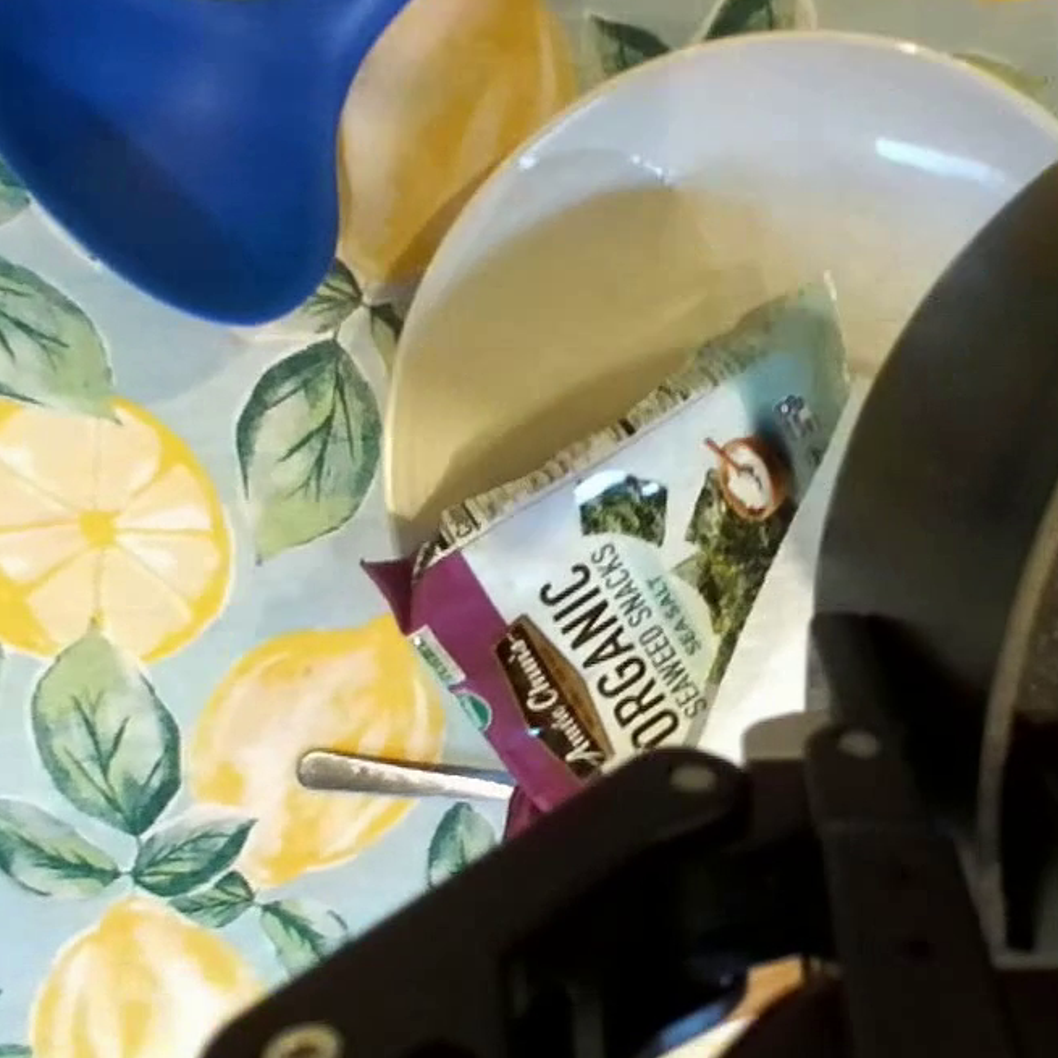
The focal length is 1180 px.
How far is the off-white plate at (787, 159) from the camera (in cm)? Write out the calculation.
True size ≈ 17.3 cm
Opposite edges: (398, 349), (1045, 114)
Apparent size = sqrt((1045 - 398)^2 + (349 - 114)^2) = 688 px
Distance = focal length * true size / apparent size = 1180 * 17.3 / 688 = 29.7 cm
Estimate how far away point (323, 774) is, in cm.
34.2
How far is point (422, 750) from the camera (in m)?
0.348
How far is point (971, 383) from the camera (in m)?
0.142
